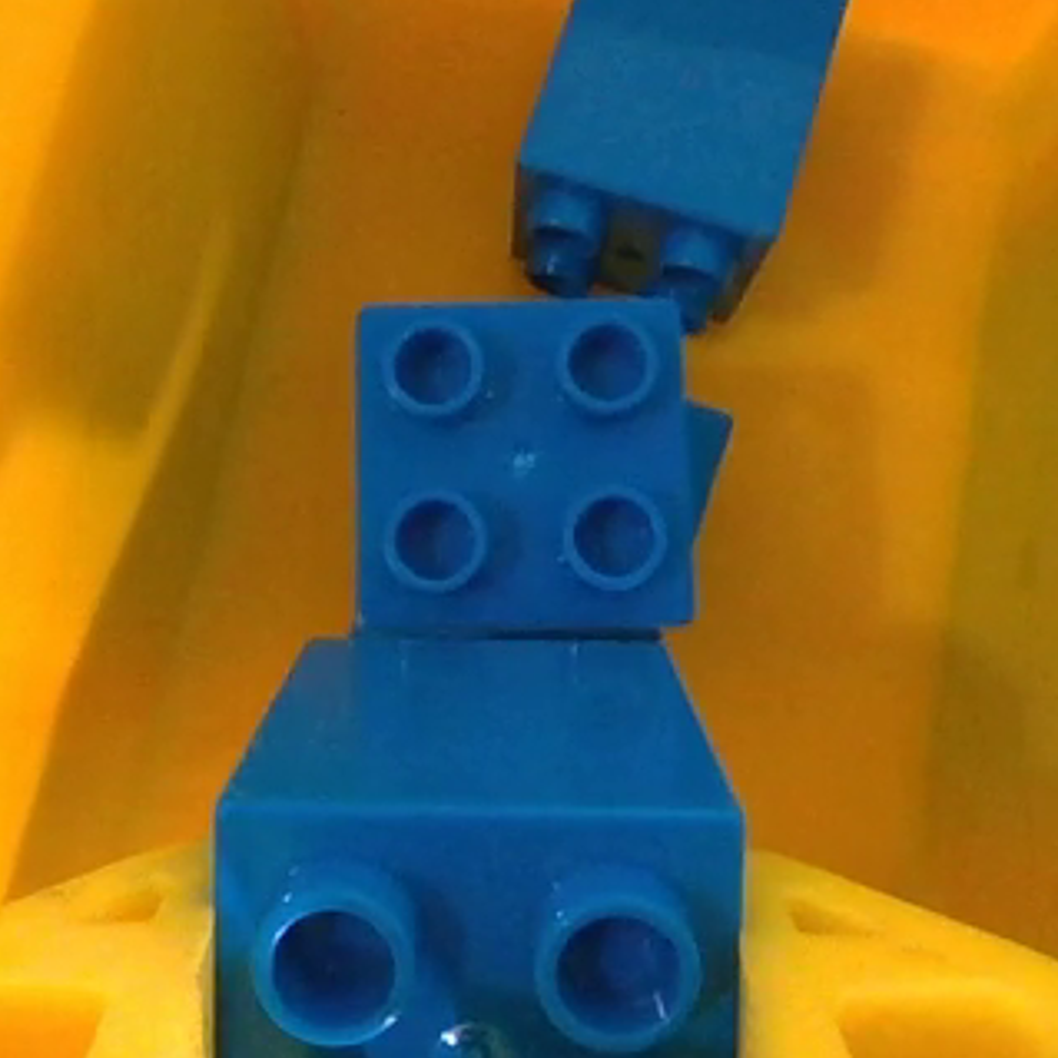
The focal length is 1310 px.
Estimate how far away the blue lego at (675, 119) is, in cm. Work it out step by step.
Real span: about 3.1 cm
Edge pixels: (545, 79), (799, 157)
Span in pixels = sqrt((799 - 545)^2 + (157 - 79)^2) = 266 px
Distance = focal length * real span / span in pixels = 1310 * 3.1 / 266 = 15.3 cm
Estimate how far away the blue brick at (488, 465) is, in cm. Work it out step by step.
Real span: about 3.1 cm
Edge pixels: (359, 465), (701, 465)
Span in pixels = 701 - 359 = 342 px
Distance = focal length * real span / span in pixels = 1310 * 3.1 / 342 = 11.9 cm
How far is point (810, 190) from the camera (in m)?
0.183
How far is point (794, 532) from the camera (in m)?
0.173
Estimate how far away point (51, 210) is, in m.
0.111
